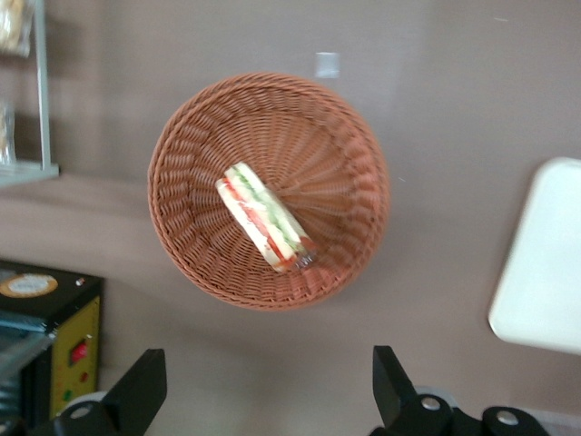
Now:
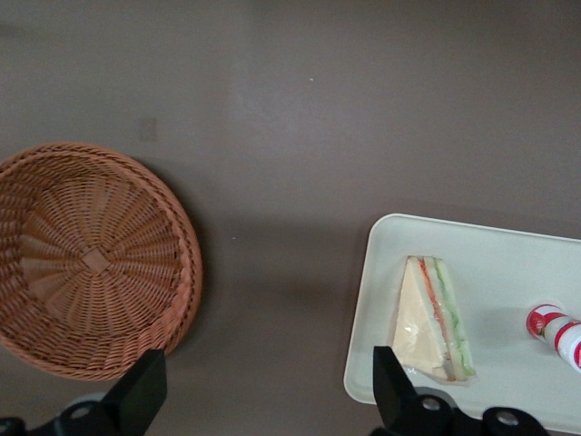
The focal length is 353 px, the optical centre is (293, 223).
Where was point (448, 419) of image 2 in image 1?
on the gripper
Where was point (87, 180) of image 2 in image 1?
[265, 115]
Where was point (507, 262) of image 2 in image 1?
out of view
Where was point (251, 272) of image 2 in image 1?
[413, 214]
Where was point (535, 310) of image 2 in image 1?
out of view
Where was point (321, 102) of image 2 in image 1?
[507, 44]
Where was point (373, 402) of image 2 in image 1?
[513, 340]
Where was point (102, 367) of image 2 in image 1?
[275, 299]
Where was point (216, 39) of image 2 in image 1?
out of view
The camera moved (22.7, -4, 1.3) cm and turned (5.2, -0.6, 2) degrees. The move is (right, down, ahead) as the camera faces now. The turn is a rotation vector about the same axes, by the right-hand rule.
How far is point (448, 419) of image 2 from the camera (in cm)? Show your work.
Match in image 1: it moves with the camera, so can't triangulate
Estimated depth ≈ 9.6 cm
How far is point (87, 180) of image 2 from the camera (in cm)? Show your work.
Match in image 1: (265, 115)
Lens distortion: small
Without the rotation = (265, 115) rotated by (-5.2, 0.6, -2) degrees = (266, 150)
Parallax in x = 266 − 87 = 179 px
Pixels from centre = 266 − 293 = -27 px
Depth = (focal length × move right − pixels from centre × move ahead) / parallax = (353 × 22.7 − (-27) × 1.3) / 179 = (8013.1 − (-35.1)) / 179 = 8048.2 / 179 = 45.0 cm
